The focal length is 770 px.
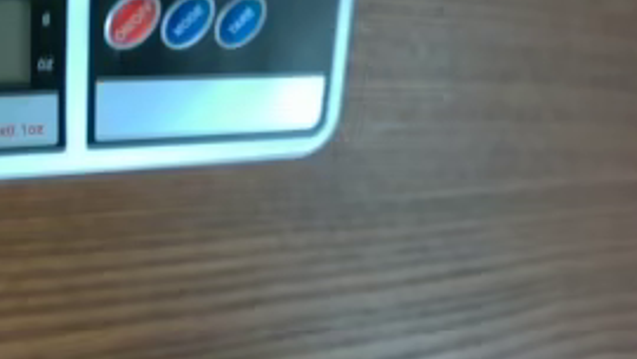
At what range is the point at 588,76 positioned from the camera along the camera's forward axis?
288 millimetres

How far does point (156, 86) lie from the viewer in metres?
0.18

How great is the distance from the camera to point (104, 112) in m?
0.18

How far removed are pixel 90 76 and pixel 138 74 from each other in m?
0.01

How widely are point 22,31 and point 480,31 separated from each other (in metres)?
0.15

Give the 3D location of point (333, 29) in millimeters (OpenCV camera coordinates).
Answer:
(3, -40, 206)

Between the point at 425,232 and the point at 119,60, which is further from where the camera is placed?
the point at 425,232

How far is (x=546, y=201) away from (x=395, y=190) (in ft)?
0.22

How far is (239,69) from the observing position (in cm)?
19.5

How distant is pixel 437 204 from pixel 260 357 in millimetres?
77

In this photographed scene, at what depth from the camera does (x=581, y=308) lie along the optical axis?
310 mm

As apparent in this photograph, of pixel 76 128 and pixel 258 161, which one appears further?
pixel 258 161

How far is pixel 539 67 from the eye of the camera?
275 millimetres

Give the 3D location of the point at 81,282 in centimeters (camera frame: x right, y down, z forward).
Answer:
(-6.4, 2.8, 20.1)

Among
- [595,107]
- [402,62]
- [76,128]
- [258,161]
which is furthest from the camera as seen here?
[595,107]

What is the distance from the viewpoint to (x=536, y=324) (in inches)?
11.75

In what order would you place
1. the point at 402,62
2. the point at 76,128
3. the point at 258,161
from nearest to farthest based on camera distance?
the point at 76,128 < the point at 258,161 < the point at 402,62

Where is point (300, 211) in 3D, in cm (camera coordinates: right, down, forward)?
(-0.6, 0.9, 23.4)

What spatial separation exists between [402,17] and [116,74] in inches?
3.89

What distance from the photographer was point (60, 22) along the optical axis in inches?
6.56

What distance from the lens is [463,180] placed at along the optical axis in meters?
0.27

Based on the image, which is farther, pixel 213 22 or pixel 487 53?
pixel 487 53
